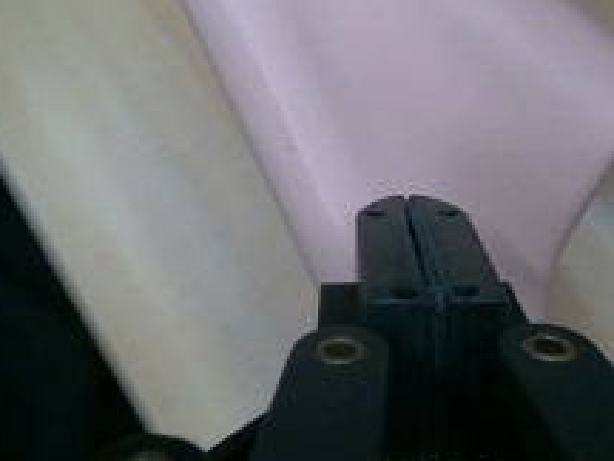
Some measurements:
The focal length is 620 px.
In this photo, of point (311, 44) and point (120, 15), the more distant one is point (120, 15).
In this photo, of point (351, 126) and point (197, 226), the more distant one is point (197, 226).
In this photo, of point (268, 200) and point (27, 359), the more distant one is point (27, 359).
The image puts point (214, 379) at a depth of 215 mm.
A straight line from point (268, 200) to point (27, 359) would be 149 mm long.
The real-world distance between point (197, 226) and point (214, 379) is approximately 54 mm.
The distance from point (311, 44) to point (351, 126) is 24 mm.
